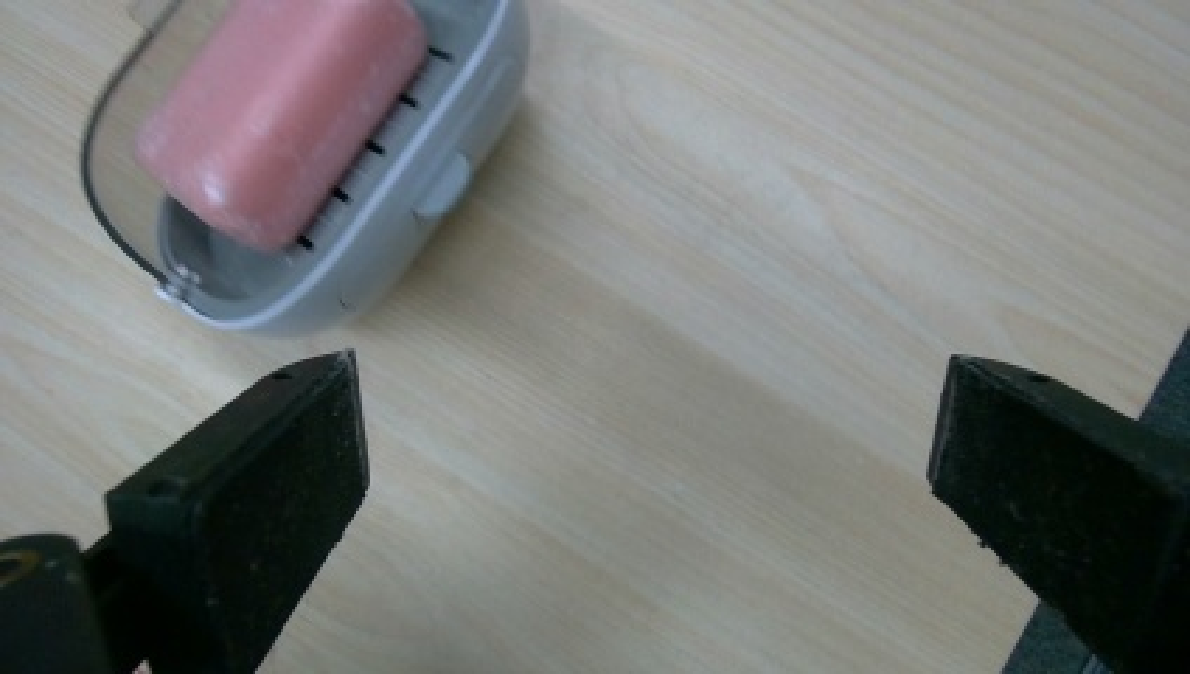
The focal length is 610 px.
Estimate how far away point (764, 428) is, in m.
0.208
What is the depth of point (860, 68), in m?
0.219
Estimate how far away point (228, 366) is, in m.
0.211
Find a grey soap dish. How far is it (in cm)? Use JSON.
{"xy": [450, 155], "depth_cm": 16.9}
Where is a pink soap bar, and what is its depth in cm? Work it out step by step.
Position in the image: (282, 108)
Opposite edges: (209, 42), (357, 148)
Size in the image = √((357 − 209)² + (148 − 42)²) = 182 px
True size ≈ 4.6 cm
Depth = focal length × true size / size in the image = 610 × 4.6 / 182 = 15.4 cm
